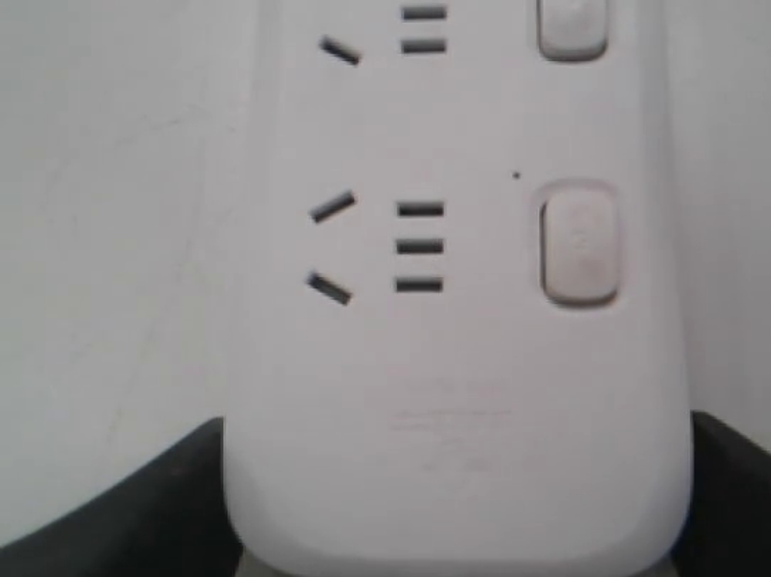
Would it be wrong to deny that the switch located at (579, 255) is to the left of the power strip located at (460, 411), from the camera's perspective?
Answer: no
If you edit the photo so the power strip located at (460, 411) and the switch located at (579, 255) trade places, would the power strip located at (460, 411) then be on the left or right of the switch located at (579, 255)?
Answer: right
